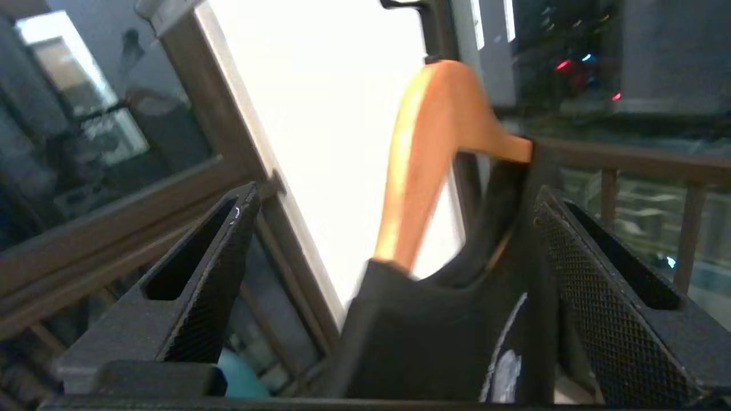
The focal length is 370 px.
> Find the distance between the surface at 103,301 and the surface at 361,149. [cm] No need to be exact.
roughly 69 centimeters
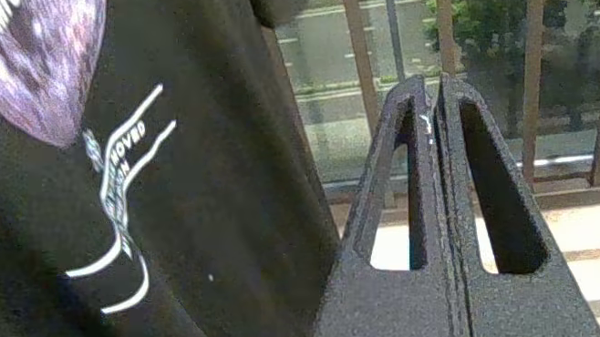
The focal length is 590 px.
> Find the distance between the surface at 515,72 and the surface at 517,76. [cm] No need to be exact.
roughly 1 centimeter
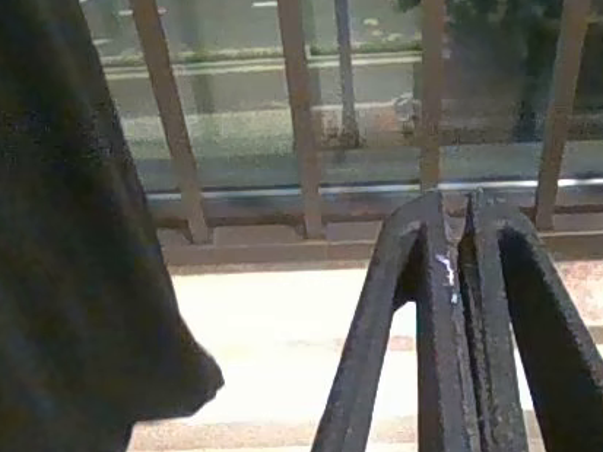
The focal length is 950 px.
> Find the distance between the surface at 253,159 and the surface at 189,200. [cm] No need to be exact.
roughly 9 centimeters
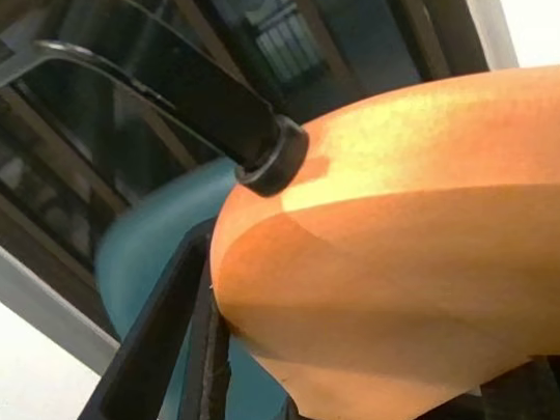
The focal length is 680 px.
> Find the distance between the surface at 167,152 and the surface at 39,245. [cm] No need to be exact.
roughly 26 centimeters
